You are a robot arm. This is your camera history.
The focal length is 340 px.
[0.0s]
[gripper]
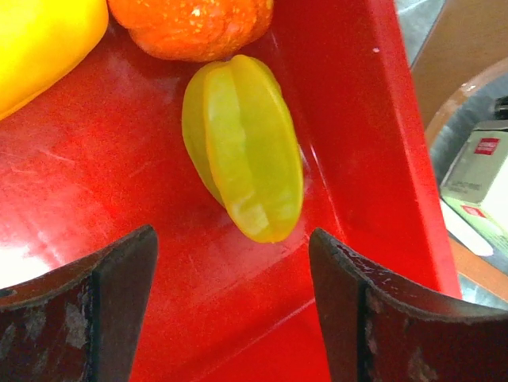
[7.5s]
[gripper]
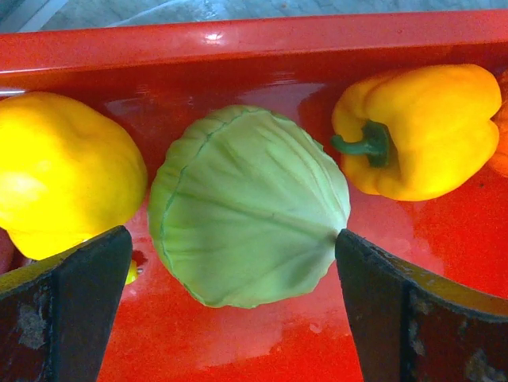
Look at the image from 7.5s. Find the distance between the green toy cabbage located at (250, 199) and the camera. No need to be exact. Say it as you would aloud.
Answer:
Five inches
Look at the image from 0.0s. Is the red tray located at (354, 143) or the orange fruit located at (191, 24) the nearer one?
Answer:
The orange fruit
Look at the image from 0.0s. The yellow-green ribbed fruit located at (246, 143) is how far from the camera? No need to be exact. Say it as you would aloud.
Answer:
Six inches
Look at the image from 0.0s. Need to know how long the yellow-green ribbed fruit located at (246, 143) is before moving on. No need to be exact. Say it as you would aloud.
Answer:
Four inches
